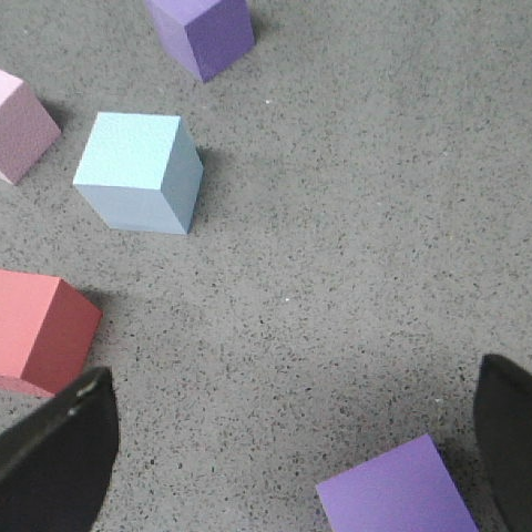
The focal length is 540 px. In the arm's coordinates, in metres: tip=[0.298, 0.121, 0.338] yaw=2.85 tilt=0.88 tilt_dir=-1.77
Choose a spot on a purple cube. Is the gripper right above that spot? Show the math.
Purple cube: at (399, 497)
Spot straight below the gripper: (350, 492)
Error right in the image ≈ 0.023 m
Error up in the image ≈ -0.003 m
Image right, in the arm's axes = (cos(yaw), sin(yaw)) = (cos(2.85), sin(2.85)) = (-0.958, 0.287)
Image up, in the arm's axes = (-sin(yaw), cos(yaw)) = (-0.287, -0.958)
Move = error right * image right + error up * image up = 0.023 * (-0.958, 0.287) + (-0.003) * (-0.287, -0.958) = (-0.021, 0.009) m
Goal = tip + move = (0.298, 0.121) + (-0.021, 0.009) = (0.277, 0.130) m
Distance to move = sqrt((-0.021)^2 + 0.009^2) = 0.023 m
Lined up (within 0.02 m)? 0.023 >= 0.02, so no
